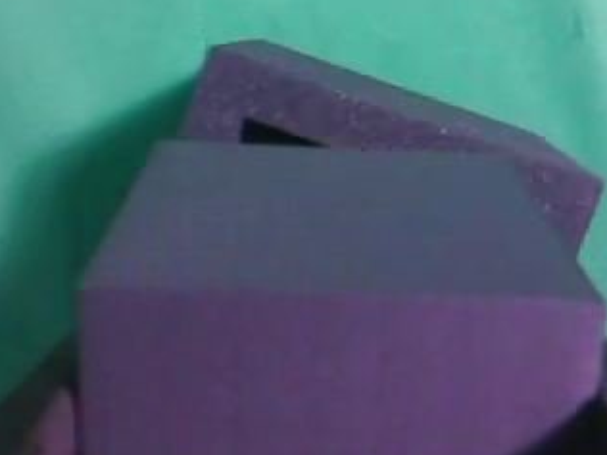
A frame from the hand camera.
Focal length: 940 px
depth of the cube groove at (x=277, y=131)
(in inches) 8in
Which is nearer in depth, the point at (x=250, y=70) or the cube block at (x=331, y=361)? the cube block at (x=331, y=361)
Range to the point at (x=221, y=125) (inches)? 8in
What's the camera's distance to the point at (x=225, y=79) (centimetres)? 19cm
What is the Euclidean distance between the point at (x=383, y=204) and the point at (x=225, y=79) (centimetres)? 7cm
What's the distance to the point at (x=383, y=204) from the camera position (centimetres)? 13cm
